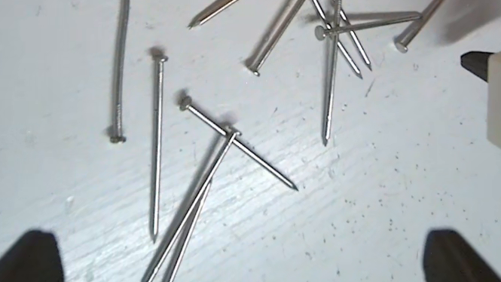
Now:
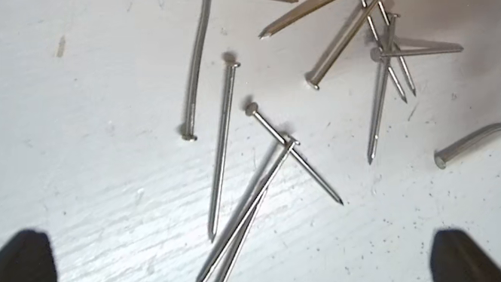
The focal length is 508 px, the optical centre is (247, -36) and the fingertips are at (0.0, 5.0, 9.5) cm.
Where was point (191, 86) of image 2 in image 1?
[116, 86]
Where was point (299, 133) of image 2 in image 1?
[242, 122]
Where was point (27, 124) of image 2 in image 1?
out of view
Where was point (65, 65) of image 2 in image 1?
out of view
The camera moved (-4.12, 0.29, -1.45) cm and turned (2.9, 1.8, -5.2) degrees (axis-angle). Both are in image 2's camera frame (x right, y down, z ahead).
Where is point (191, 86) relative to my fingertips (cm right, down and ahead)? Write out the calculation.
Same point in image 1: (116, 86)
Lens distortion: small
Corrected for the turn = (116, 86) rotated by (-2.9, -1.8, 5.2) degrees = (85, 101)
Parallax in x = 85 - 191 = -106 px
Pixels from centre = 85 - 247 = -162 px
Depth = (focal length × move right - pixels from centre × move ahead) / parallax = (508 × (-4.12) - (-162) × (-1.45)) / (-106) = (-2092.96 - 234.9) / (-106) = -2327.86 / (-106) = 22.0 cm
Right of the camera ≈ -2.4 cm
Down from the camera ≈ 4.9 cm
From the fingertips = (right, down, depth) - fingertips = (-2.4, 4.9, 22.0) - (0.0, 5.0, 9.5) = (-2.4, -0.1, 12.5) cm
Between the fingers? no
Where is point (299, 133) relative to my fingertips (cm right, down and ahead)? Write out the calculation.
Same point in image 1: (242, 122)
Lens distortion: small
Corrected for the turn = (242, 122) rotated by (-2.9, -1.8, 5.2) degrees = (210, 149)
Parallax in x = 210 - 299 = -89 px
Pixels from centre = 210 - 247 = -37 px
Depth = (focal length × move right - pixels from centre × move ahead) / parallax = (508 × (-4.12) - (-37) × (-1.45)) / (-89) = (-2092.96 - 53.65) / (-89) = -2146.61 / (-89) = 24.1 cm
Right of the camera ≈ 2.5 cm
Down from the camera ≈ 7.4 cm
From the fingertips = (right, down, depth) - fingertips = (2.5, 7.4, 24.1) - (0.0, 5.0, 9.5) = (2.5, 2.4, 14.6) cm
Between the fingers? no
